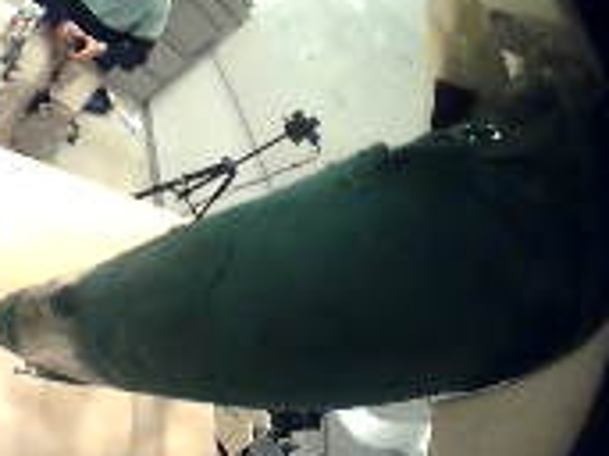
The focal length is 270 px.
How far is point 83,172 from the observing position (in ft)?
3.81

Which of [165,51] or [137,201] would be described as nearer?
[137,201]

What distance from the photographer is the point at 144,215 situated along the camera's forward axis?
0.65m

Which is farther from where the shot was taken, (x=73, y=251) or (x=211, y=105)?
(x=211, y=105)

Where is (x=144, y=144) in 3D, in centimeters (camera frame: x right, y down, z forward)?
(-123.9, -72.3, 186.9)

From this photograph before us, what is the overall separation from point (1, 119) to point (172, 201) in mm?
1290

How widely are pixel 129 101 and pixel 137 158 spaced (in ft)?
2.26

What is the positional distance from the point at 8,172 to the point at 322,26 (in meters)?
1.89

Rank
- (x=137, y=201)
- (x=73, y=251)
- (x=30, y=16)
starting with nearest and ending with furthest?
(x=73, y=251) < (x=137, y=201) < (x=30, y=16)

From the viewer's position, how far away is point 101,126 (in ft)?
4.76

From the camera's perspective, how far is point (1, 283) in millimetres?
222

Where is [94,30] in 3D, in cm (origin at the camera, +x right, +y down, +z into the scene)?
(-73.6, -87.5, 70.6)

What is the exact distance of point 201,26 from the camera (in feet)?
5.57

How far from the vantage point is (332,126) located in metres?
1.44

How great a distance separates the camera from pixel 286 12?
1703 millimetres

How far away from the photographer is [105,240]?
0.48 m

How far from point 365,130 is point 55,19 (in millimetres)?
1492

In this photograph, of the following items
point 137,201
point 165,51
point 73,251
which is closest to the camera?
point 73,251

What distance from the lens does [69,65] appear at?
697 mm

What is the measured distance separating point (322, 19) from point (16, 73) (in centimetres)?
178.5

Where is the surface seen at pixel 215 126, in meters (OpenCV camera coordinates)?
(-0.541, -0.691, 1.694)

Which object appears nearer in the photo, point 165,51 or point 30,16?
point 30,16

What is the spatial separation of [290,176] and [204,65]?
128.6 cm
